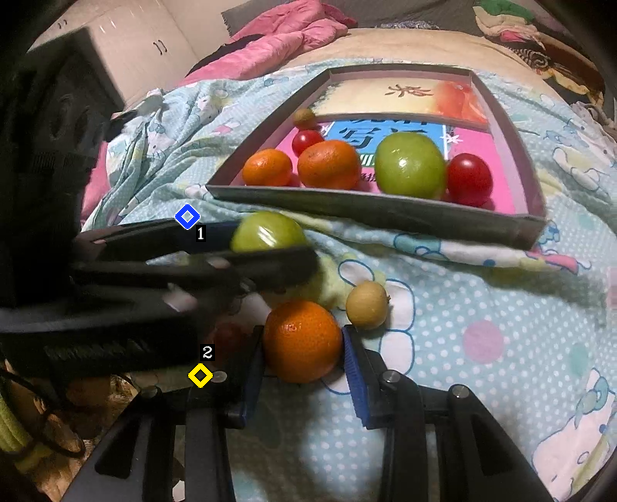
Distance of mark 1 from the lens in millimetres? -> approximately 172 millimeters
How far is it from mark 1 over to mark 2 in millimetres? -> approximately 122 millimeters
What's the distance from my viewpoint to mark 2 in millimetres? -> approximately 126 millimeters
